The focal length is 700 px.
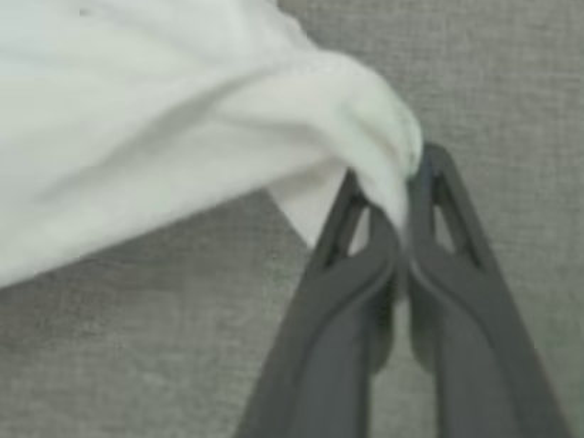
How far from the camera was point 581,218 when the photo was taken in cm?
15.9

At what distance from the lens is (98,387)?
0.172 metres

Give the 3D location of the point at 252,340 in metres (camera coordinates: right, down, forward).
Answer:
(-0.009, 0.028, 0.167)

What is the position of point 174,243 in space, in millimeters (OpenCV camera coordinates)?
(-28, 5, 174)

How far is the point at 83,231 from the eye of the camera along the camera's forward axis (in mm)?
139

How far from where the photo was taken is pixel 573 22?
168 mm

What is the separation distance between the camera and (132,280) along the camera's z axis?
174mm

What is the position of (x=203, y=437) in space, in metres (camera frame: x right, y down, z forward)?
(-0.019, 0.048, 0.166)

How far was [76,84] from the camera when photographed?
0.488ft

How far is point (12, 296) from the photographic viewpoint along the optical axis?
0.583 ft

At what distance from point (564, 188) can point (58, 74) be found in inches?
4.63

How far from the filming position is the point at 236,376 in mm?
167

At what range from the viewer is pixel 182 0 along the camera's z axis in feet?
0.498
